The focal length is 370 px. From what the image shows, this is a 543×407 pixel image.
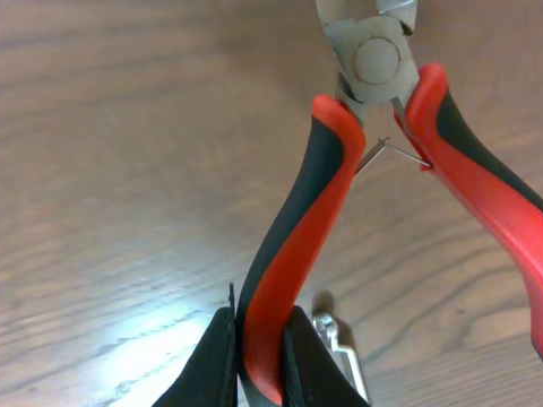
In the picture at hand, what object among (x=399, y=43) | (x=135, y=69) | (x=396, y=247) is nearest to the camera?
(x=399, y=43)

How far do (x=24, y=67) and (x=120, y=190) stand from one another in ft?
0.272

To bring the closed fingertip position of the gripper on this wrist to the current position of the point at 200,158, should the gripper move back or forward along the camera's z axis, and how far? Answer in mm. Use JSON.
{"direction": "forward", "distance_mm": 107}

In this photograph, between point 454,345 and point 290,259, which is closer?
point 290,259

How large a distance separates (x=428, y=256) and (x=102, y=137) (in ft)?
0.646

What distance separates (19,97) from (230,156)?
0.119 meters

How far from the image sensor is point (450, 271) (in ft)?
0.718

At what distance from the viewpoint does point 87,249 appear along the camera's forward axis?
0.207 m

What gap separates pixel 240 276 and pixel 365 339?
0.085 meters

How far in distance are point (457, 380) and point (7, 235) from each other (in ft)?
0.927

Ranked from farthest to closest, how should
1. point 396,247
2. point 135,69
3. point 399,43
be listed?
point 396,247, point 135,69, point 399,43

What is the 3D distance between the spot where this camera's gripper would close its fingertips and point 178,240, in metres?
0.125

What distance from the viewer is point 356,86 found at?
0.075 meters

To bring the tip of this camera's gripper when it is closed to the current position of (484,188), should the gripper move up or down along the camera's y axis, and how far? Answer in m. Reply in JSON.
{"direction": "up", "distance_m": 0.038}

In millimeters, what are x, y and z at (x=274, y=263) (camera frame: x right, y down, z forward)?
(1, 13, 82)

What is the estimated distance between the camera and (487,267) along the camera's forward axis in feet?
0.721

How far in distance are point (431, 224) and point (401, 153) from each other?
45mm

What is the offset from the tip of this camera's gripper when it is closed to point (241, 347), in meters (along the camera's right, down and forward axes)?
(-0.003, -0.002, -0.011)

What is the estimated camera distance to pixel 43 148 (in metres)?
0.197

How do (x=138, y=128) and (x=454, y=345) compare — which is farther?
(x=454, y=345)

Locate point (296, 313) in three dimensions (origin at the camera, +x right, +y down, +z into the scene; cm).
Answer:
(0.6, 2.6, 8.6)

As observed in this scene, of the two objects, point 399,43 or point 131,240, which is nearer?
point 399,43

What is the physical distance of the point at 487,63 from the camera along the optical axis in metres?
0.202

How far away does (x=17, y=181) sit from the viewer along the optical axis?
0.199 meters

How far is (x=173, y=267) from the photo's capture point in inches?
8.30

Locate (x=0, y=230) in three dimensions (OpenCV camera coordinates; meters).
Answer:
(-0.156, 0.015, 0.202)

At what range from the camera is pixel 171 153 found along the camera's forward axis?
0.201 metres
